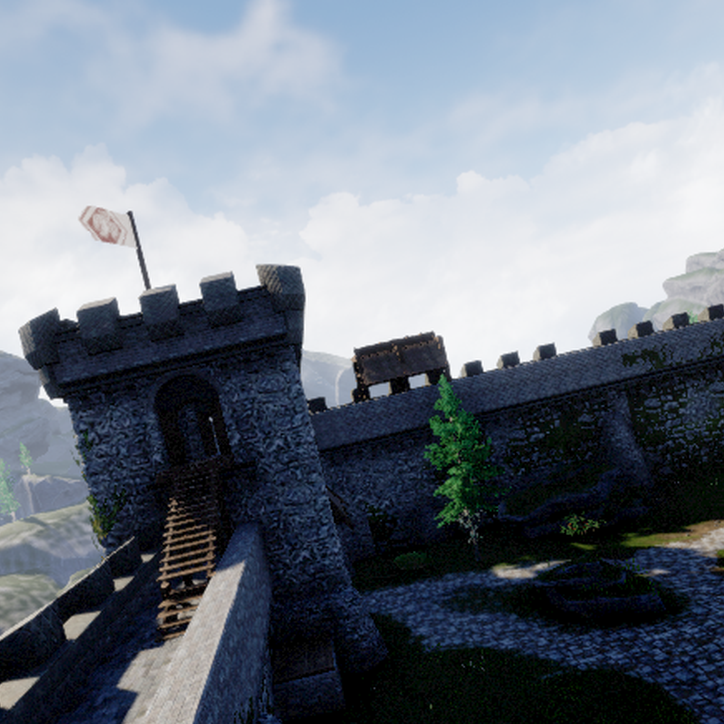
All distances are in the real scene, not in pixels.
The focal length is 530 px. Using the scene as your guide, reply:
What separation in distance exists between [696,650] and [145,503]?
20838mm

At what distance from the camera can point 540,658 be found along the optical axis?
18962 mm

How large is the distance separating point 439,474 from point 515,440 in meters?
5.95

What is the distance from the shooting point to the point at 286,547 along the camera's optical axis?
2206cm

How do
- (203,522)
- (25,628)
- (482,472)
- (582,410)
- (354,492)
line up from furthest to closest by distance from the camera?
(582,410) → (354,492) → (482,472) → (203,522) → (25,628)

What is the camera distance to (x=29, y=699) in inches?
381

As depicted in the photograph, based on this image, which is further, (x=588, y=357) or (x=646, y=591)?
(x=588, y=357)

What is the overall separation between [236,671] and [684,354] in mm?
39020

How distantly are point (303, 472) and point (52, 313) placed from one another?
12353 mm

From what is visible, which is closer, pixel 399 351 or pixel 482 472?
pixel 482 472

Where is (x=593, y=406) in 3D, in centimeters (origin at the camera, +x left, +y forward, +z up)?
(-1633, 3919, -336)

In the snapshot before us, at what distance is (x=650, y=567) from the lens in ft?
81.9

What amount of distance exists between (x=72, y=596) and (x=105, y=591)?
3.09 feet

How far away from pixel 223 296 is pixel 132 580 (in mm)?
11299

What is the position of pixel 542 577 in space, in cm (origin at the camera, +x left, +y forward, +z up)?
(-769, 2279, -935)

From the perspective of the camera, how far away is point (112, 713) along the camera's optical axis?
10.2m

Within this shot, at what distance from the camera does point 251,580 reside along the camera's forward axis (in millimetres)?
16113

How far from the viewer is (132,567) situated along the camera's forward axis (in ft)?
57.4

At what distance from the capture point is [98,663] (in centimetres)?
1284

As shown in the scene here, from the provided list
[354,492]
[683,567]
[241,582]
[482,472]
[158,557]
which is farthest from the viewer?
[354,492]

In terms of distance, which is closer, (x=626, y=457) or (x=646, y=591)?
(x=646, y=591)

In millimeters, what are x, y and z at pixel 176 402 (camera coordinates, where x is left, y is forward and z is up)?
(8237, 22818, -1864)

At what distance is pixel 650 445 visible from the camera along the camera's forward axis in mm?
39500
